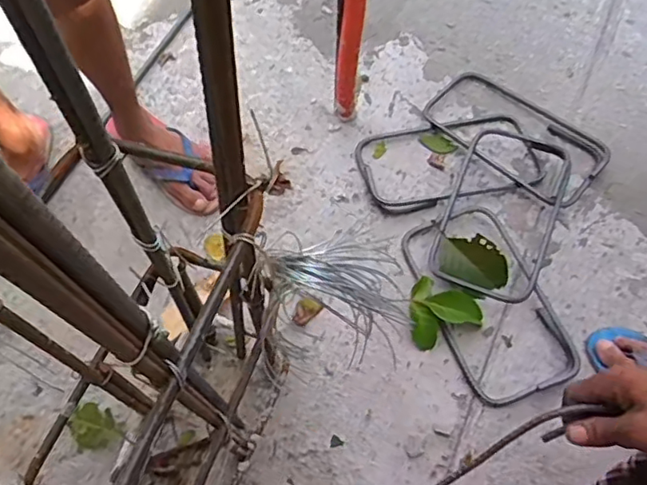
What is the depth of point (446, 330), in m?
0.859
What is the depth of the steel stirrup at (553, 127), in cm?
99.3
